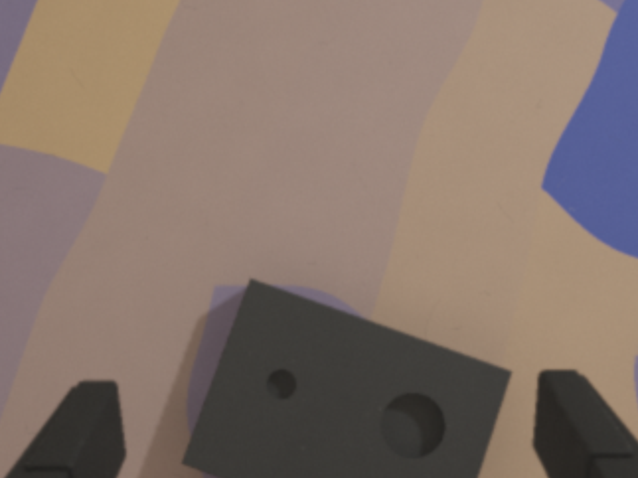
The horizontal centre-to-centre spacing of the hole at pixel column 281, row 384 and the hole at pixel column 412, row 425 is 4.4 cm.
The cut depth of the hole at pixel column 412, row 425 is 0.5 cm.
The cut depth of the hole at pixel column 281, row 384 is 0.4 cm.
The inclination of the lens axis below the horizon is 79 degrees.
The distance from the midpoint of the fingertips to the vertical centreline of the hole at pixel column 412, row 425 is 2.9 cm.
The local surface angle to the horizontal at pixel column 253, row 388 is 0 degrees.
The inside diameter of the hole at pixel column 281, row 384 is 1.0 cm.
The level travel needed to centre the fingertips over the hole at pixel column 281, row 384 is 1.5 cm.
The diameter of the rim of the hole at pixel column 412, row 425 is 2.1 cm.
